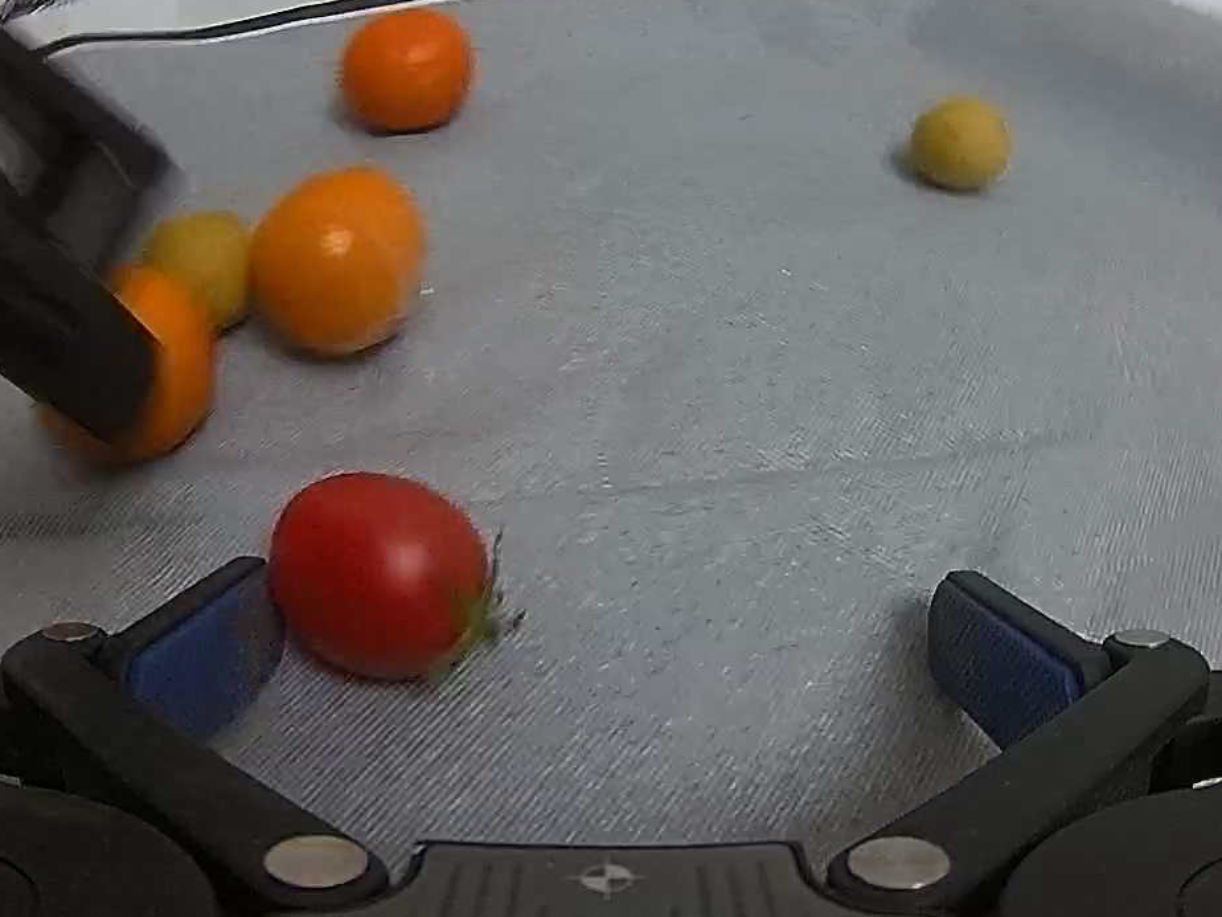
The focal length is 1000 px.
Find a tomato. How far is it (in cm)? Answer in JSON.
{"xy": [378, 574], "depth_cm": 13.4}
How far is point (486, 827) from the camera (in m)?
0.12
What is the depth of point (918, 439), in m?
0.18
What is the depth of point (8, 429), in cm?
17.9
